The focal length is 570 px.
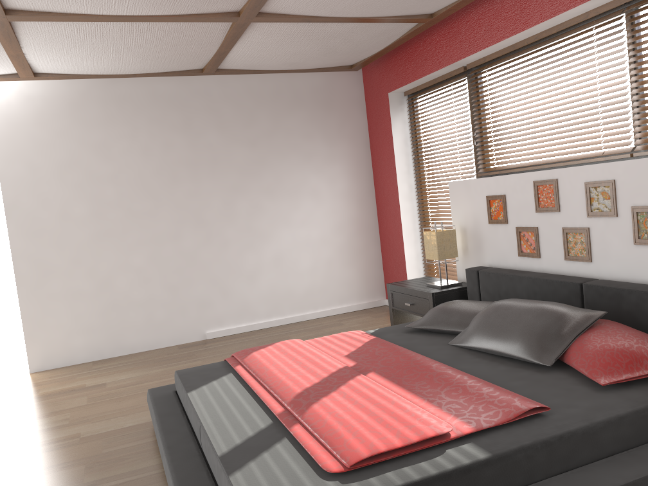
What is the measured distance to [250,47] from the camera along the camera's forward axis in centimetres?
423

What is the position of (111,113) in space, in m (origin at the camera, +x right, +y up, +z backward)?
(-1.86, 1.13, -4.98)

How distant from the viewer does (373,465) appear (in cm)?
184

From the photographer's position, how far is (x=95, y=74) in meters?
4.55

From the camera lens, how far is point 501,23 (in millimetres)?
3837

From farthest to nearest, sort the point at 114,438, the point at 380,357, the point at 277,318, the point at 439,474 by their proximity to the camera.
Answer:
the point at 277,318 > the point at 114,438 > the point at 380,357 > the point at 439,474

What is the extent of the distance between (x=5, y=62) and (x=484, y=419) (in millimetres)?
3857

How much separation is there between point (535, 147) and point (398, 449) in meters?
2.75

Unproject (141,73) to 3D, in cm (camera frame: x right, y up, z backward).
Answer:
(-150, 139, -468)

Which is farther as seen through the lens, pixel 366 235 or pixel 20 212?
pixel 366 235

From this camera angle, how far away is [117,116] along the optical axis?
4995 millimetres

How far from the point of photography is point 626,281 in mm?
3062

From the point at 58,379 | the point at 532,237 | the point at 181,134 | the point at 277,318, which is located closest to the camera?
the point at 532,237

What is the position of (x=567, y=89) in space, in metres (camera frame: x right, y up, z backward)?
(1.58, 1.00, -3.69)

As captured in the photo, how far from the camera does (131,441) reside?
10.1 feet

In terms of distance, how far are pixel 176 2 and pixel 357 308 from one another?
3.58 metres

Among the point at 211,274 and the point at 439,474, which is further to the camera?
the point at 211,274

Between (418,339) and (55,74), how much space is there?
344cm

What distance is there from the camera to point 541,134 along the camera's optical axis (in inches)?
153

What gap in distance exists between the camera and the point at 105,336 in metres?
5.02

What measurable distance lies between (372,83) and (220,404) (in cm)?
396

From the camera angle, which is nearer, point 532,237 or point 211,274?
point 532,237

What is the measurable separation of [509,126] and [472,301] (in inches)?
57.8
